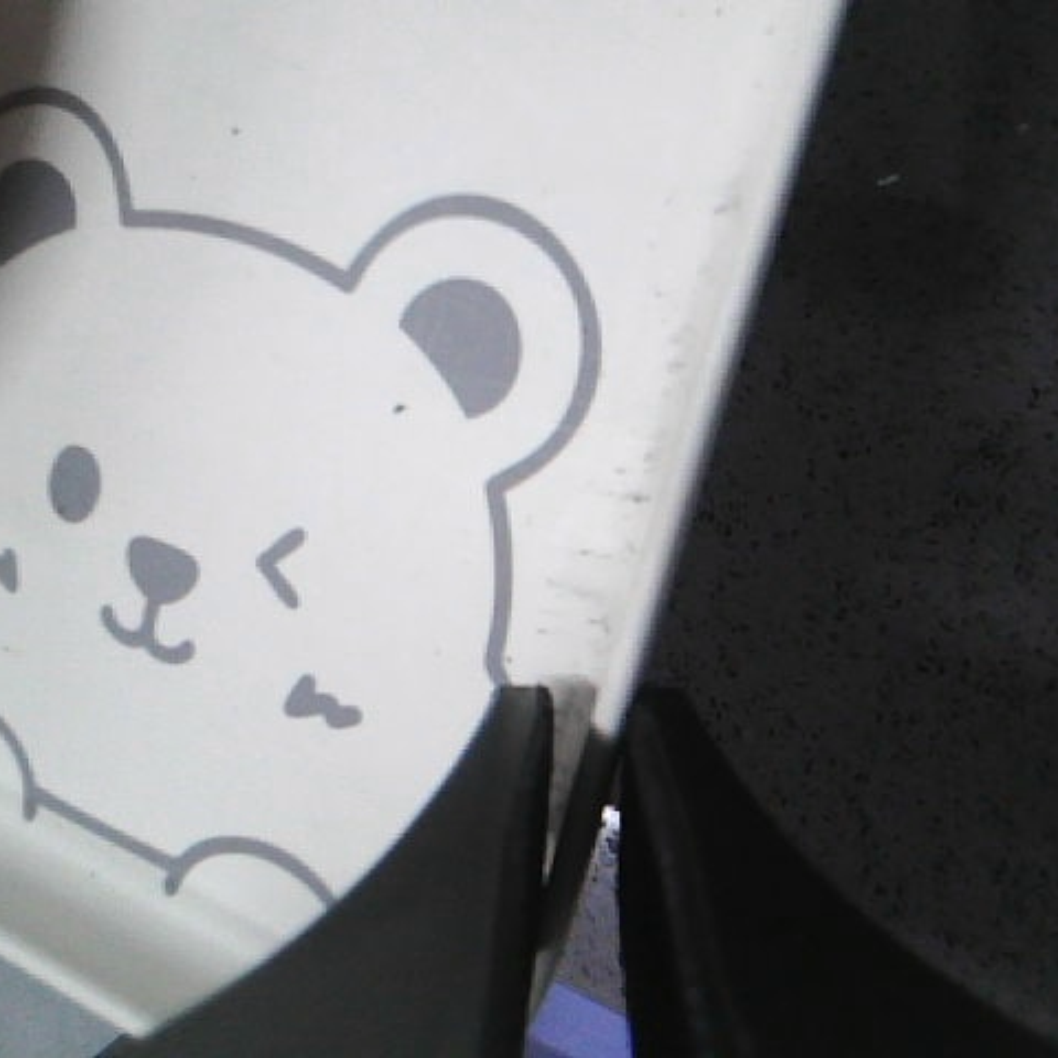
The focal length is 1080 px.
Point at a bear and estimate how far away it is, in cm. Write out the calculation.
Pixel: (206, 461)
Edge pixels: (126, 854), (279, 235)
Span in the image = √((279 - 126)² + (854 - 235)²) = 638 px
Actual span ≈ 8.2 cm
Depth = focal length · actual span / span in the image = 1080 · 8.2 / 638 = 13.9 cm
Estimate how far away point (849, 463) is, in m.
0.253
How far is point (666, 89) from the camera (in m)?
0.120
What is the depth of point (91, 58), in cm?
13.9
